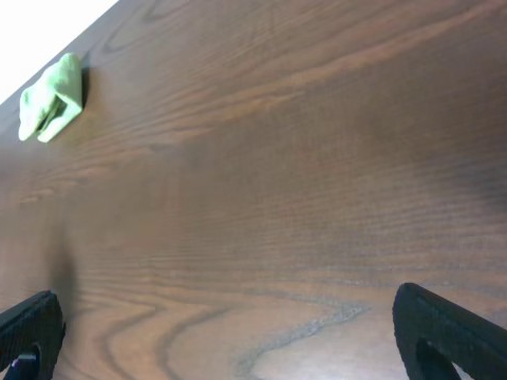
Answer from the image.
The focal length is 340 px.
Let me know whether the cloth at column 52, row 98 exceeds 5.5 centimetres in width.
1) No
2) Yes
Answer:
2)
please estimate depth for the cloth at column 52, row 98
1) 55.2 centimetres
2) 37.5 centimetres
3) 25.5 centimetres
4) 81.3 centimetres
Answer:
1)
